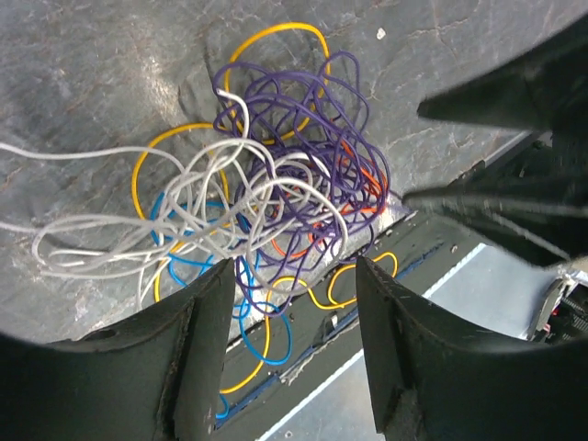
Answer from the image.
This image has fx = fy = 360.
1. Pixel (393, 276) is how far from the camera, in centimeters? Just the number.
33.7
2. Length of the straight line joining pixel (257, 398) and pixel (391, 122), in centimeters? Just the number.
23.2
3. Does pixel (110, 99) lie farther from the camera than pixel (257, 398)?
no
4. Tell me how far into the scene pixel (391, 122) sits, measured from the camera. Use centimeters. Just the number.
25.5
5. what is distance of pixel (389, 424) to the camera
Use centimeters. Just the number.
9.6
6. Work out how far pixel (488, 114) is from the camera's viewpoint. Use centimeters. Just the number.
20.3
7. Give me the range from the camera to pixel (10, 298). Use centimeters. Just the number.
15.3
